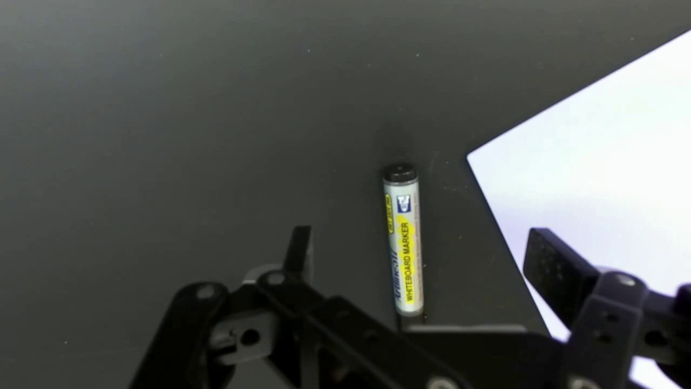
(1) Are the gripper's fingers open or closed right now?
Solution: The gripper is open, with its fingers spread well apart.
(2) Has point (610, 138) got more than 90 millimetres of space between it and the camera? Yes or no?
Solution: yes
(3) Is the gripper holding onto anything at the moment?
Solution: No, it doesn't appear to be holding anything.
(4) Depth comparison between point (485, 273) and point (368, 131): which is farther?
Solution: It's point (485, 273).
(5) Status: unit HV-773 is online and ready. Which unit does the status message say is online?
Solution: The status message says unit HV-773 is online.
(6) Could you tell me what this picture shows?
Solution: A whiteboard marker lies on a dark surface beside a white sheet-like object, with parts of a black gripper along the bottom edge.
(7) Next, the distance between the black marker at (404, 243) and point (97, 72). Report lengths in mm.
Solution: Straight line: 182 millimetres.
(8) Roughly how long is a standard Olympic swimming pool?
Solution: 50 metres
